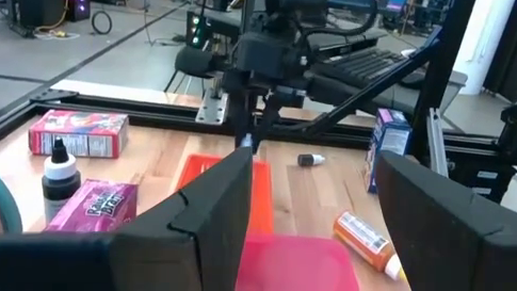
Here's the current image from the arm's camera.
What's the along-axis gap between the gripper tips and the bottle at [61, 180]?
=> ~19.8 centimetres
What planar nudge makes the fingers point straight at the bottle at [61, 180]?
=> left by 23.3 centimetres, down by 13.5 centimetres
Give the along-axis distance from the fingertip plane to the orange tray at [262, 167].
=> ~32.5 centimetres
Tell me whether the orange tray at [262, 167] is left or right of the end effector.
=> left
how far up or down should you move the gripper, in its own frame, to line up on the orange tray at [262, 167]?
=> down by 19.4 centimetres
